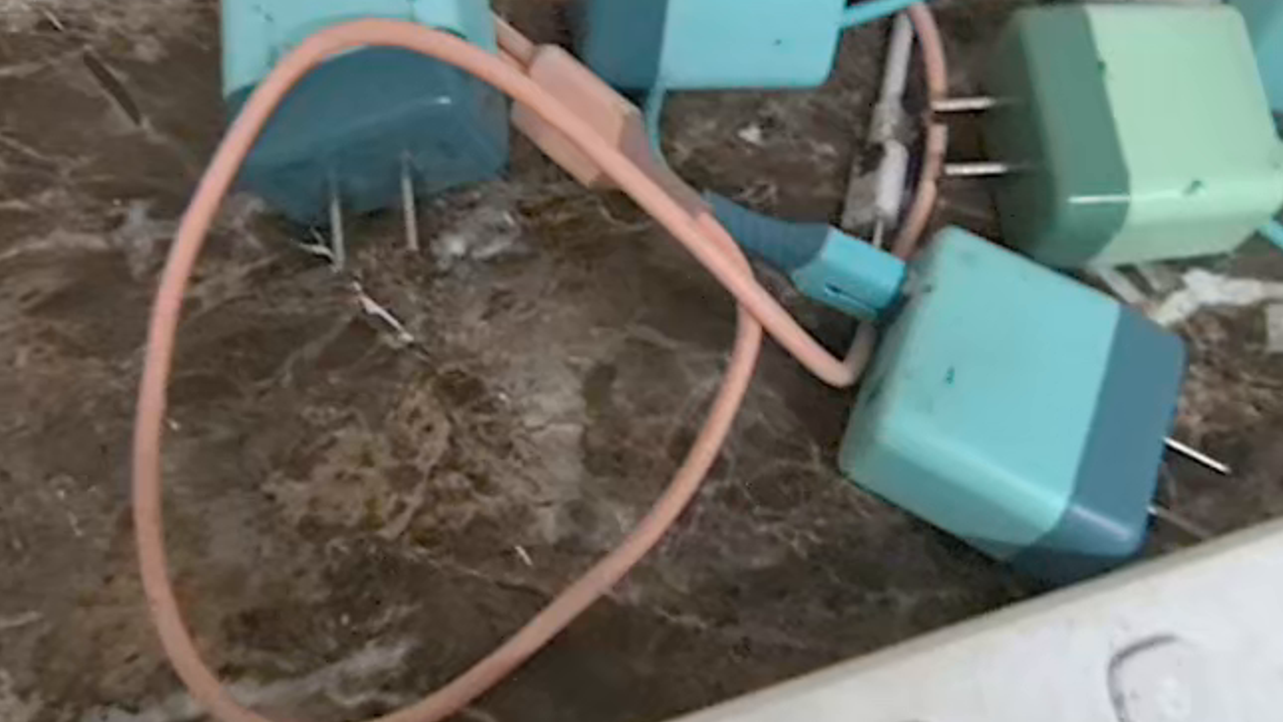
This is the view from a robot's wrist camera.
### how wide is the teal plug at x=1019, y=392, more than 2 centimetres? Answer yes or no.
yes

